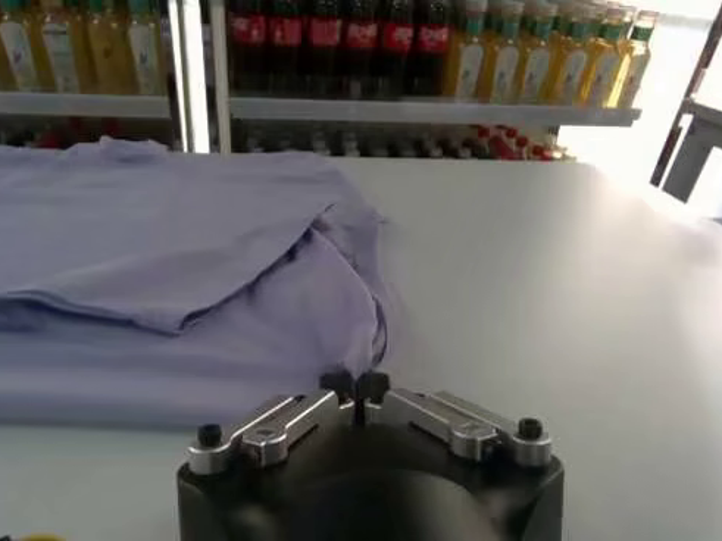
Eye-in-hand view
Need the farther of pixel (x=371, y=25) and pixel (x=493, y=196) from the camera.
pixel (x=371, y=25)
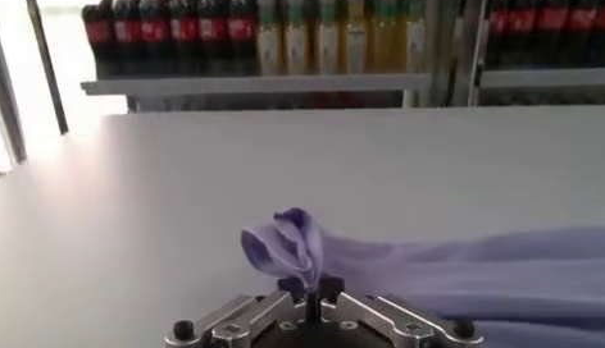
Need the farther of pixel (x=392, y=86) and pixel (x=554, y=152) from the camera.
pixel (x=392, y=86)
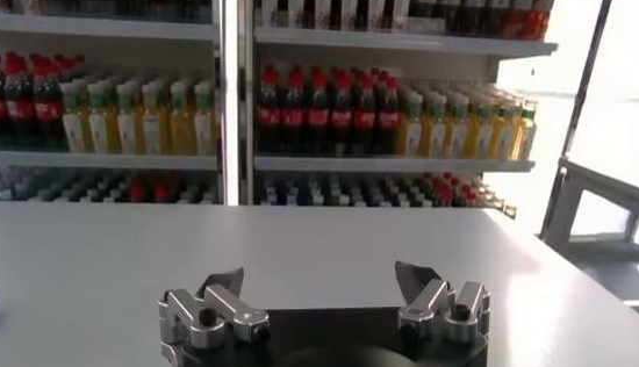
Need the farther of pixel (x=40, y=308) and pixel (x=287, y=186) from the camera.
pixel (x=287, y=186)
